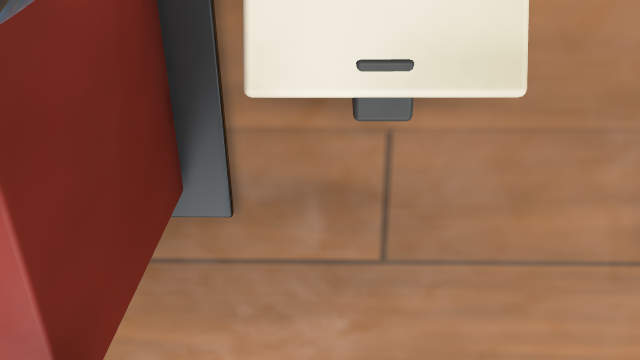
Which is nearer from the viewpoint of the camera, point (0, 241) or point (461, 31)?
point (0, 241)

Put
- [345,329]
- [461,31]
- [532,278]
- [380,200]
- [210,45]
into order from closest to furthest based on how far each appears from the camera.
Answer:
[461,31], [210,45], [380,200], [532,278], [345,329]

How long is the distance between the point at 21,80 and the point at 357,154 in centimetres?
21.9

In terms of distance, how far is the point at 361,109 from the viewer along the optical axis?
269 mm

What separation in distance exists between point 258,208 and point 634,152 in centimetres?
24.1

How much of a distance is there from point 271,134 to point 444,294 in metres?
0.173

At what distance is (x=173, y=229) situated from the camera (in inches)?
15.58

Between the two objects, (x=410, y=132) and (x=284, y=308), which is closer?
(x=410, y=132)

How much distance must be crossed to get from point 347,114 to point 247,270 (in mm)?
138

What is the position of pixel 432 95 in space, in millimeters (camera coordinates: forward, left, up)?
(263, -51, 38)

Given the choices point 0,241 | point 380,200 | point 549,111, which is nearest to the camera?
point 0,241

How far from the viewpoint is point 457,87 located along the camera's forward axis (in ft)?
0.856

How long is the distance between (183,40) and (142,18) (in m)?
0.036

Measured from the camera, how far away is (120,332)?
44.2cm

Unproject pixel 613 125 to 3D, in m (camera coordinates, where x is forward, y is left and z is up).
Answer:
(0.351, -0.178, 0.033)

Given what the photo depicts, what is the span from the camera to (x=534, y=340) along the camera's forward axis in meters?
0.435

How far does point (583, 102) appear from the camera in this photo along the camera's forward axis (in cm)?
34.5

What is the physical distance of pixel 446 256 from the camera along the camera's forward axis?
40.1 centimetres

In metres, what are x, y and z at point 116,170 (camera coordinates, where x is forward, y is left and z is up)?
(0.258, 0.091, 0.004)

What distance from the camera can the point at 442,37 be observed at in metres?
0.260

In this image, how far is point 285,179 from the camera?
0.375 metres

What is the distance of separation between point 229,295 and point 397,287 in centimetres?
12.2

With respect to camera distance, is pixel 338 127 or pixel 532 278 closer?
pixel 338 127
